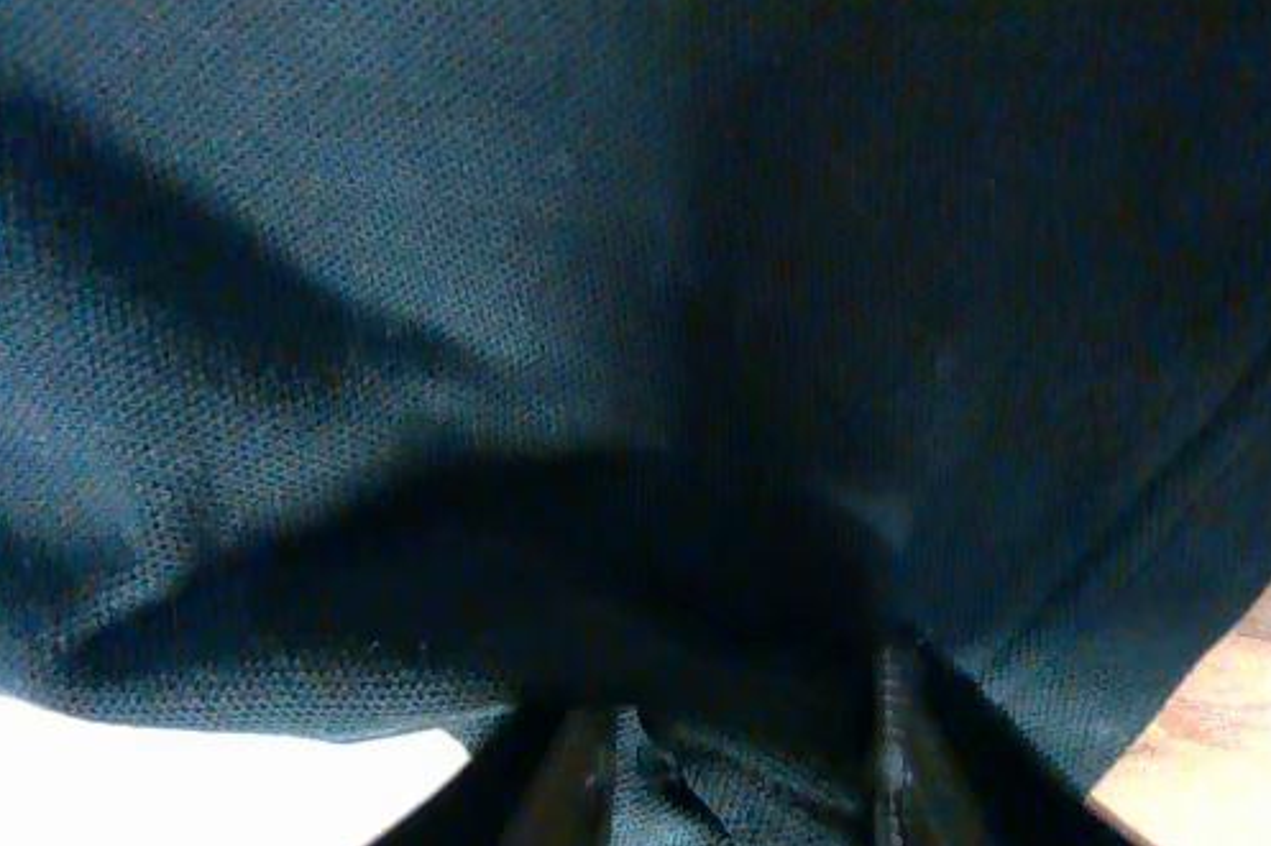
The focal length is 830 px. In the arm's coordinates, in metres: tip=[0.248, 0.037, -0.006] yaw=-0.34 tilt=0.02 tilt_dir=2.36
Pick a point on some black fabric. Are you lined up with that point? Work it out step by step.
Black fabric: at (599, 307)
Where the gripper would land: (740, 694)
Gap right in the picture ≈ -0.014 m
Gap up in the picture ≈ 0.044 m
Picture right, in the arm's axes = (cos(yaw), sin(yaw)) = (cos(-0.34), sin(-0.34)) = (0.943, -0.333)
Picture up, in the arm's axes = (-sin(yaw), cos(yaw)) = (0.333, 0.943)
Move = gap right × picture right + gap up × picture up = -0.014 × (0.943, -0.333) + 0.044 × (0.333, 0.943) = (0.001, 0.046) m
New position = tip + move = (0.248, 0.037) + (0.001, 0.046) = (0.249, 0.083) m
Length of the move = √(0.001² + 0.046²) = 0.046 m
Lined up (within 0.02 m)? 0.046 ≥ 0.02, so no
